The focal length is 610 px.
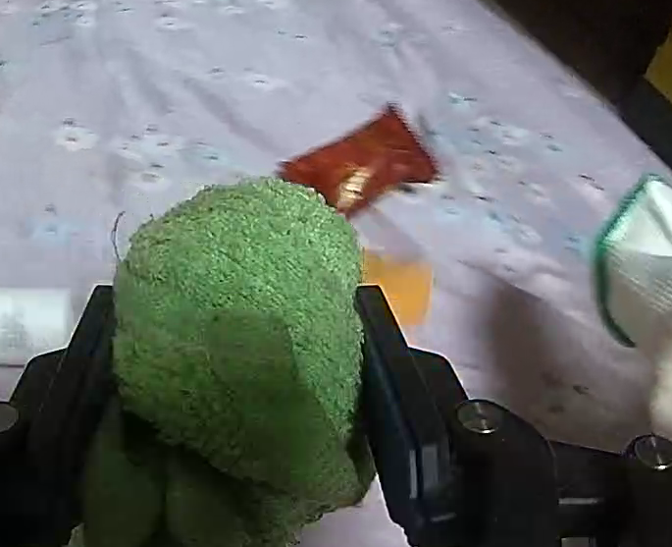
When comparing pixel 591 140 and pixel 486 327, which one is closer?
pixel 486 327

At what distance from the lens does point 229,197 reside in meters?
0.11

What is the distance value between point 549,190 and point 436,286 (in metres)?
0.12

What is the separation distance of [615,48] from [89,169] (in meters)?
2.57

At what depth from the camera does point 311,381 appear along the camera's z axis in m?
0.09

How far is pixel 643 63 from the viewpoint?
2.16m

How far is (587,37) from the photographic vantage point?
2.42 m

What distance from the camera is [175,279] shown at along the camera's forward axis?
97 mm

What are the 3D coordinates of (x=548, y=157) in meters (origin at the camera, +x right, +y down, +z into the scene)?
(0.143, -0.071, 0.380)

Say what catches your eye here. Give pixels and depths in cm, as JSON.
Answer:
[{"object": "green cloth", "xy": [237, 328], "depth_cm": 9.3}]

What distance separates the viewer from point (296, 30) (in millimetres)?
447

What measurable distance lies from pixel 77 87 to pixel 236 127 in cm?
10.8

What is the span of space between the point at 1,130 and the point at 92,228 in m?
0.10

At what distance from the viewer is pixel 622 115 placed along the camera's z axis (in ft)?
6.96

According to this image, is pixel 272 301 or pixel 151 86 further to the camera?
pixel 151 86

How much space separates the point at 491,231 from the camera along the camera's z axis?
12.58 inches

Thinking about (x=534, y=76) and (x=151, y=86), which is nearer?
(x=151, y=86)

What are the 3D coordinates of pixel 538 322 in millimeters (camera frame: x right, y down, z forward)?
(97, 26, 280)
